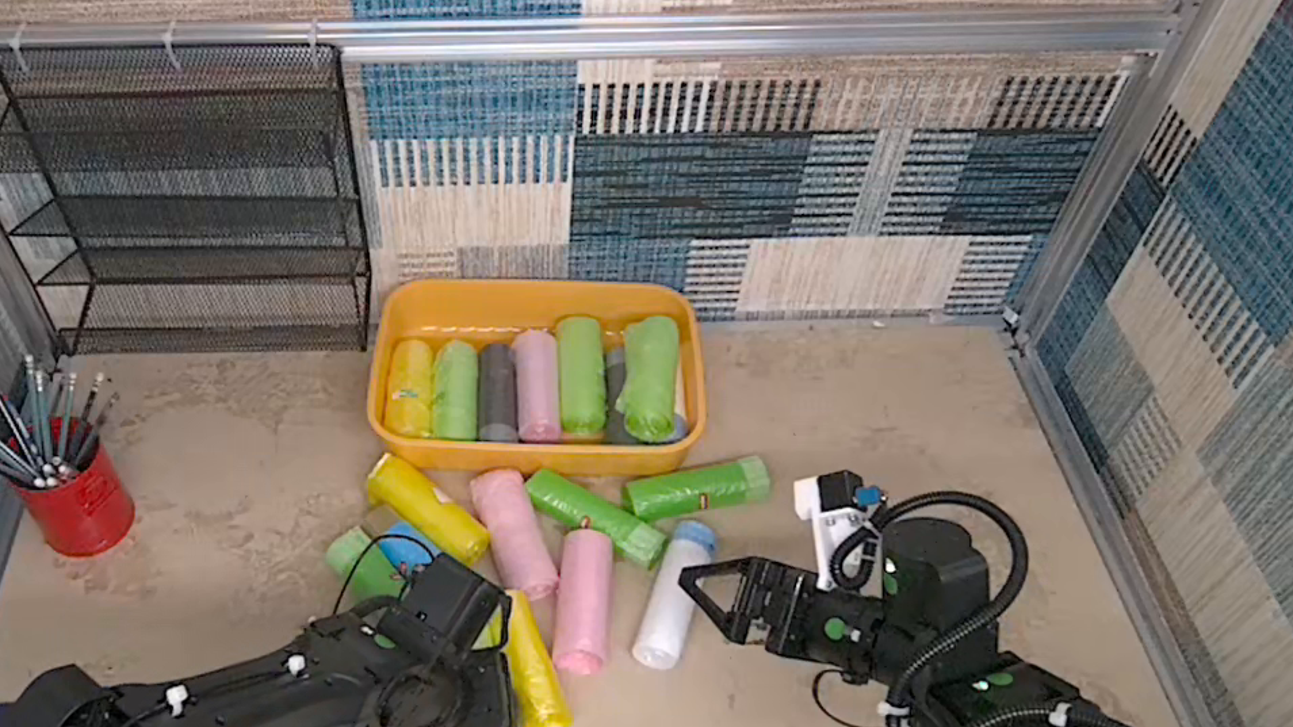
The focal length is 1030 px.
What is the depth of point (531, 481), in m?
1.045
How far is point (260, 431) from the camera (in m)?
1.150
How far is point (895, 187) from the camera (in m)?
1.126
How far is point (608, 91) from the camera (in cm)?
103.2
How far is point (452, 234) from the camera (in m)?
1.166
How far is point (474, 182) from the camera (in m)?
1.116
